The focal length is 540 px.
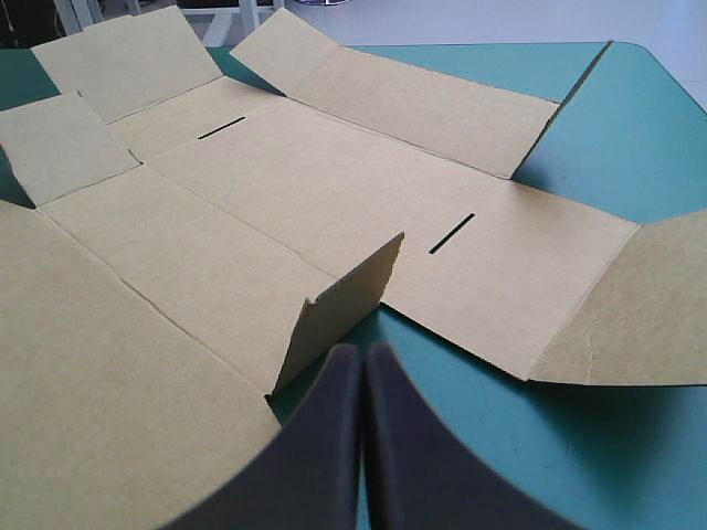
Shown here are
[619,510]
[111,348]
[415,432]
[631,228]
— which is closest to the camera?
[415,432]

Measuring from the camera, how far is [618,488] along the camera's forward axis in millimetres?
267

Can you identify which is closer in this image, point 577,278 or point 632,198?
point 577,278

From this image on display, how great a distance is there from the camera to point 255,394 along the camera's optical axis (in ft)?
1.008

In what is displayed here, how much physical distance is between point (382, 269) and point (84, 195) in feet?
0.939

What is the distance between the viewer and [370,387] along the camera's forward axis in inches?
3.85

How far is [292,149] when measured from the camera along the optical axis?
514 mm

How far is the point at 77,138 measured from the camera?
0.456m

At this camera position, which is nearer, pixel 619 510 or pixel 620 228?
pixel 619 510

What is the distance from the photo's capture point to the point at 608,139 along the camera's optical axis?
1.705ft

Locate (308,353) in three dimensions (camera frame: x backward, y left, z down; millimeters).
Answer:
(-307, 24, 65)

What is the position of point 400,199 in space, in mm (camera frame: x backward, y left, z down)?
(-450, -40, -33)

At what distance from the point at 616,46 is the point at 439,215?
1.434 ft

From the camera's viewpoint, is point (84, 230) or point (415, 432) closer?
point (415, 432)

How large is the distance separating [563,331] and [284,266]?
0.622 feet

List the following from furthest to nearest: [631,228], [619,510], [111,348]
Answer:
[631,228]
[111,348]
[619,510]

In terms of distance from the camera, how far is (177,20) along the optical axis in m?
0.579

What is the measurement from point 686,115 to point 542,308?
338 mm

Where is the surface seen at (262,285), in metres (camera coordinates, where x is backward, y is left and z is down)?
(-0.374, 0.061, 0.032)

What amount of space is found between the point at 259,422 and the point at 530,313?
0.183 m

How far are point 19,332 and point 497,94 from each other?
479mm

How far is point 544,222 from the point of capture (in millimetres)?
424

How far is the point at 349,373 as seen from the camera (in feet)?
0.336
